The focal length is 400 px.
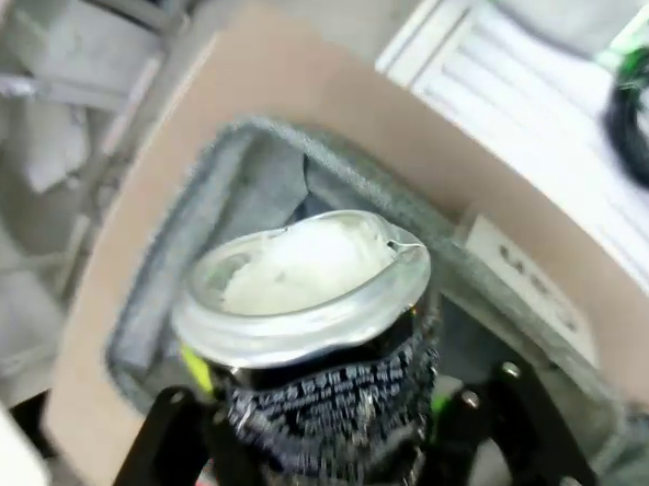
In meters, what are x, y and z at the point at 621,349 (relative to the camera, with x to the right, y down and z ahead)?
(0.217, 0.077, 0.226)

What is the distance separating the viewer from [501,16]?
34.0 cm

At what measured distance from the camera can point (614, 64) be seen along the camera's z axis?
0.29 meters

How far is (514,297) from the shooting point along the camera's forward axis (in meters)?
0.17

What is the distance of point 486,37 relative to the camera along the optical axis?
351 mm

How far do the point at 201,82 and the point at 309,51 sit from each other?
3.70 inches

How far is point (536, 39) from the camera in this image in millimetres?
334

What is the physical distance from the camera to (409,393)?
0.09 meters

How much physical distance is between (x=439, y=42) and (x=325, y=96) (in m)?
0.18

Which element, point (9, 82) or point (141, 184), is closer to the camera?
point (141, 184)

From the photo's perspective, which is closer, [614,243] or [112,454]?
[614,243]

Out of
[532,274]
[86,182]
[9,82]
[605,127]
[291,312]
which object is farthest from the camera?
[86,182]

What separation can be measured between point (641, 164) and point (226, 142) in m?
0.39

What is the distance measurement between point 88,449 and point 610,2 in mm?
771

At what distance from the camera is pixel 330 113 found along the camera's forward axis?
27.0cm

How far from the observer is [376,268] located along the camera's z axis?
3.52 inches

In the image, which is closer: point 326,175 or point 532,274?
point 532,274

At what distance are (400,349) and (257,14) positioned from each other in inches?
11.51

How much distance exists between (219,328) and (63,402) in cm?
48.6

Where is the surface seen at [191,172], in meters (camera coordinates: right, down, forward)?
(-0.074, -0.040, 0.211)

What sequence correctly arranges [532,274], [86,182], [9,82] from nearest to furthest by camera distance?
[532,274] < [9,82] < [86,182]

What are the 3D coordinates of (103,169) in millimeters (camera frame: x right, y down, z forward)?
(-870, -295, 1385)

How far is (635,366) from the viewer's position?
0.22m
